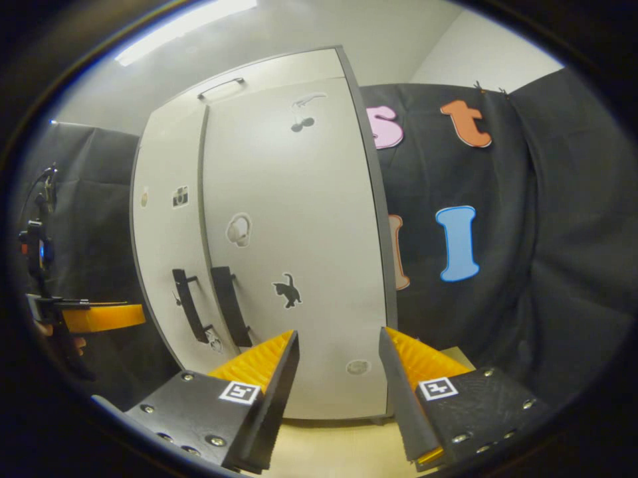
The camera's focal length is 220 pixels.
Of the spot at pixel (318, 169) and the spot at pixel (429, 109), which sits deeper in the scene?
The spot at pixel (429, 109)
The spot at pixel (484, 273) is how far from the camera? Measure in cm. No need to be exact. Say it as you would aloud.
Sixty-two centimetres
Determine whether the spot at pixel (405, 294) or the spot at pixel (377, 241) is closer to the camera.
The spot at pixel (377, 241)
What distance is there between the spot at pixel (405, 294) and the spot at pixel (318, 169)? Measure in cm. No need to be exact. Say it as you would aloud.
Sixty-nine centimetres
